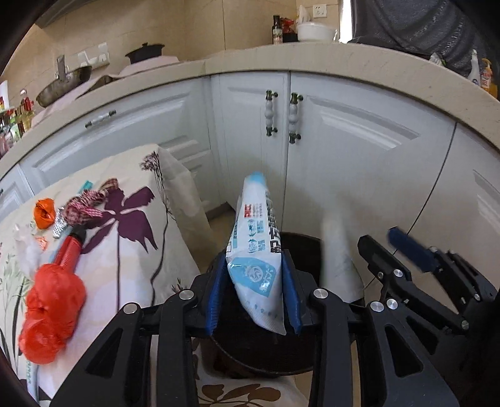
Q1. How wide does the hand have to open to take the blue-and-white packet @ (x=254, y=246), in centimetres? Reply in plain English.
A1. The real-world width of the blue-and-white packet @ (x=254, y=246) is close to 3.3 cm.

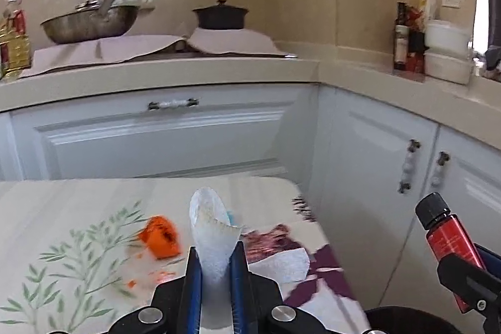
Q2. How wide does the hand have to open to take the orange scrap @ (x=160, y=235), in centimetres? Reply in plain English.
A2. The real-world width of the orange scrap @ (x=160, y=235) is close to 4.7 cm.

